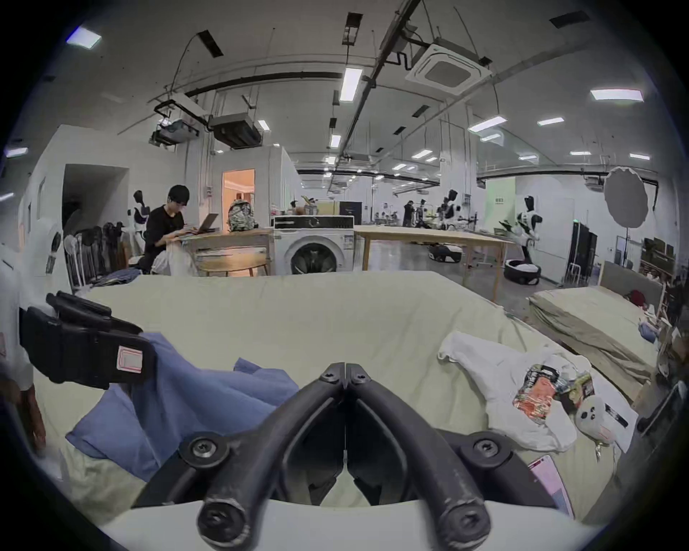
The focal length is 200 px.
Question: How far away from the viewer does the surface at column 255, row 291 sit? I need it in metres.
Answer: 0.729

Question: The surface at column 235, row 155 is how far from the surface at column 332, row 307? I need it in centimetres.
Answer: 690.6

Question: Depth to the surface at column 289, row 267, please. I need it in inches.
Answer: 58.8

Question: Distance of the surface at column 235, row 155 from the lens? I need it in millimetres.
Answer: 5166

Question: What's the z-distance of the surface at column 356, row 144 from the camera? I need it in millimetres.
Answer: 7709

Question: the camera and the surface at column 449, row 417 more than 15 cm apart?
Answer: yep

